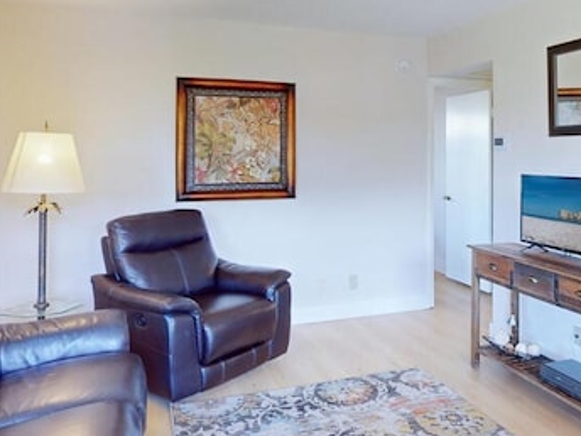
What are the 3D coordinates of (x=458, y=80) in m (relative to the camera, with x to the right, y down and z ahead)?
(1.66, -1.36, 5.05)

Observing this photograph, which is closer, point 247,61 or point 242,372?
point 242,372

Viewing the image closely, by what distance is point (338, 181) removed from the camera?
450 cm

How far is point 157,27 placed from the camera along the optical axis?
394cm

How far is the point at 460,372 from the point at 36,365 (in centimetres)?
237

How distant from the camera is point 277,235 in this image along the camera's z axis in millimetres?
4395

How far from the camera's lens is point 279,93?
13.9 feet

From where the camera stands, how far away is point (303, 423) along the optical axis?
2.84 m

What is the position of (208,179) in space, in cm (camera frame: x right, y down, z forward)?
(-62, -31, 416)

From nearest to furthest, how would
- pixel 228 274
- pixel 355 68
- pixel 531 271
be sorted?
pixel 531 271
pixel 228 274
pixel 355 68

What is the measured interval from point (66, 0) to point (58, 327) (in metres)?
2.26

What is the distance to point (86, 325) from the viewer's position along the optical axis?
2554 millimetres

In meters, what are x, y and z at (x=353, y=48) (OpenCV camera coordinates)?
(0.54, -1.45, 4.41)

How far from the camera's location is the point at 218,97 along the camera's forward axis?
4.11 m

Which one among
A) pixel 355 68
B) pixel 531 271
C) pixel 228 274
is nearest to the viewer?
pixel 531 271

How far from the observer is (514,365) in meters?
3.13

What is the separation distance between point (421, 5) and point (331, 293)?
240 centimetres

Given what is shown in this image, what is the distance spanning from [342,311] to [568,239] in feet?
6.95

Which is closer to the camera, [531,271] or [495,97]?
[531,271]

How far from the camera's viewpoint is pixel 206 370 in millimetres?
3116

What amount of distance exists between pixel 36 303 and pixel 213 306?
1.02 m

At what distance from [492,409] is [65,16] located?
372 centimetres

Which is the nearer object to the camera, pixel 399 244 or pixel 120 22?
pixel 120 22
